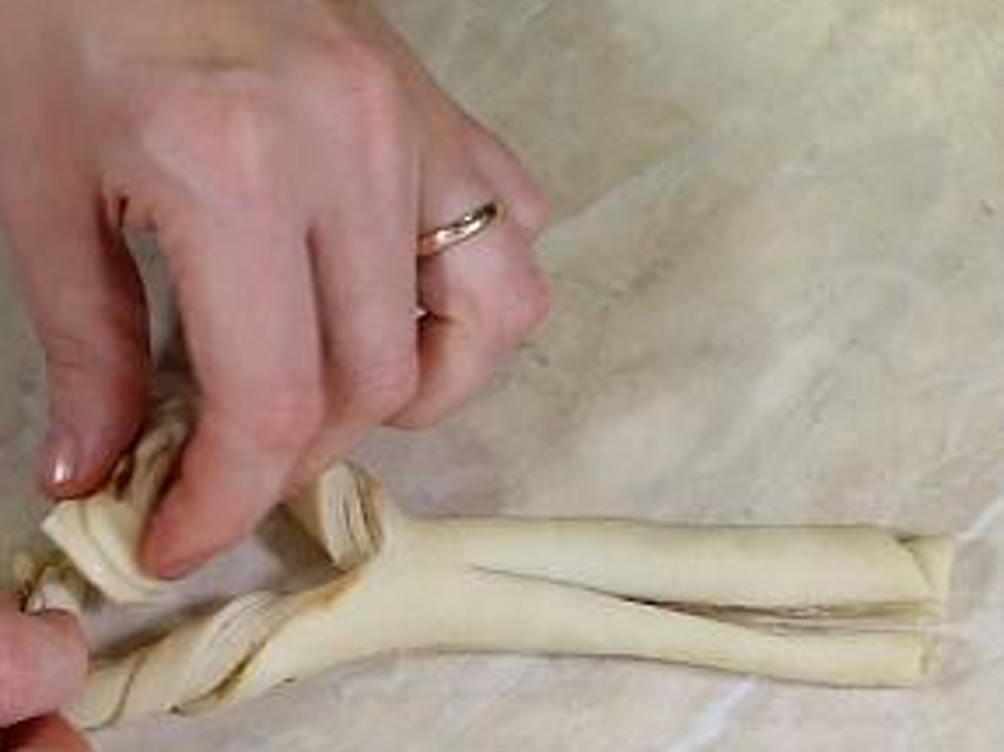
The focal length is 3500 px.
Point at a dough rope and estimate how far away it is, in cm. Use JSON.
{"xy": [495, 596], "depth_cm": 76.0}
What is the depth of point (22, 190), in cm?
69.8
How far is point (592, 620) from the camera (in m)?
0.766
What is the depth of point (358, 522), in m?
0.756
